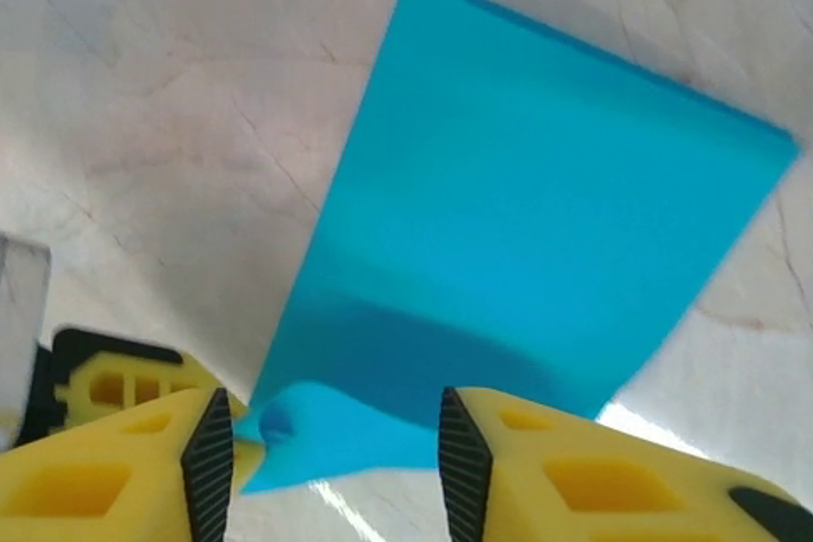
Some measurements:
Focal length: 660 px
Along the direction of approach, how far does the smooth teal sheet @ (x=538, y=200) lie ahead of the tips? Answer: I'd say 7.6 cm.
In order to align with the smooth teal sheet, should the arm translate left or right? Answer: Easy: right.
